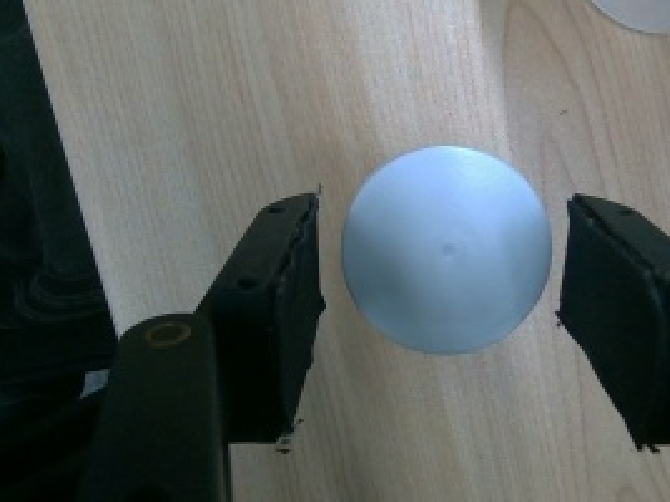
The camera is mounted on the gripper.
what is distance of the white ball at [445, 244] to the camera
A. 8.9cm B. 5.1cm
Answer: A.
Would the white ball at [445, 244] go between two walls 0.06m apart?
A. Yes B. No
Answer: A.
